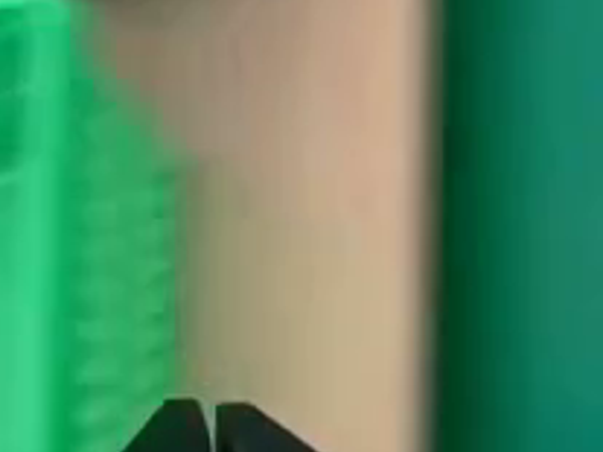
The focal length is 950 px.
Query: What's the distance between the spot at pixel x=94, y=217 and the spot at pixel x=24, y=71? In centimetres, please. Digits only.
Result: 3.7
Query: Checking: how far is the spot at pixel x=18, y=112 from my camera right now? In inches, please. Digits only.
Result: 7.6
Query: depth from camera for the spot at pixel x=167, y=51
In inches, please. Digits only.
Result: 8.4
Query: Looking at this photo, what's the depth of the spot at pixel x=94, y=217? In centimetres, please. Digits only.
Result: 16.4
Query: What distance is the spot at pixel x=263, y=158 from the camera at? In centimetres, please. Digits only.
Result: 19.9
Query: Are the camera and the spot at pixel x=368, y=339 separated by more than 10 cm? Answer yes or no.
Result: Yes
